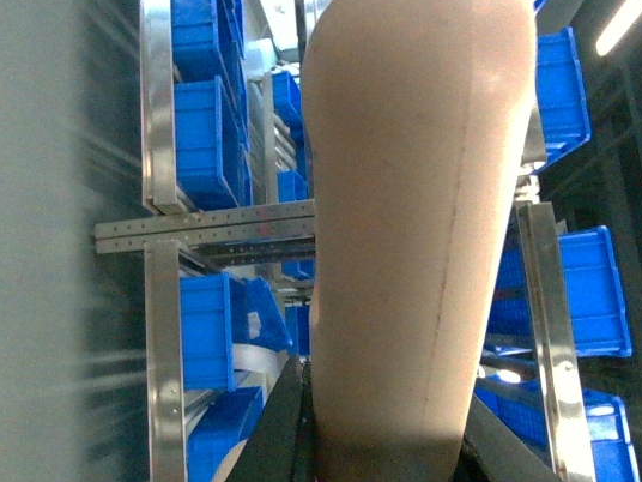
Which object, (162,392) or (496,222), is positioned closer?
(496,222)

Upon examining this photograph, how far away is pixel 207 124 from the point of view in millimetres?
1529

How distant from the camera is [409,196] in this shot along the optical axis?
0.202 ft

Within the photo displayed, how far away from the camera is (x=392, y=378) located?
0.067 meters

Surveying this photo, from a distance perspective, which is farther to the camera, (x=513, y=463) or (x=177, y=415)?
(x=177, y=415)

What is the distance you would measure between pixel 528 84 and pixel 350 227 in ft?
0.096

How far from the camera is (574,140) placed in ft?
4.675

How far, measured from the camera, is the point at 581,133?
1.396 meters

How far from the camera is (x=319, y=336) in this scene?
7.2 centimetres

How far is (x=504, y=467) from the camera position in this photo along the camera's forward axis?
0.206ft

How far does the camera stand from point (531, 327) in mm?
1412

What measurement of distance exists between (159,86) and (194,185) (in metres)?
0.322

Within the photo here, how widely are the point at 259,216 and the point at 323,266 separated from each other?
4.925 feet

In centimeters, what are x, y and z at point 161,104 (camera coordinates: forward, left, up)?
(151.0, 49.9, 42.4)

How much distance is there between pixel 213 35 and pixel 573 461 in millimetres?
1687

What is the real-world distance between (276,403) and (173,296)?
1418 mm

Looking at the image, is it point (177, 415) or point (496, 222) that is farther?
point (177, 415)

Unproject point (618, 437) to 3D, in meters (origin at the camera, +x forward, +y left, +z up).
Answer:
(1.438, -0.887, -0.587)

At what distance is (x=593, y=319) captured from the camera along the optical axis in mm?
1365

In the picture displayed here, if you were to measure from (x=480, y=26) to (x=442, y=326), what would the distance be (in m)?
0.038

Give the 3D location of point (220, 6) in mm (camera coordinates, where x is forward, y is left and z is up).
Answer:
(1811, 373, 870)
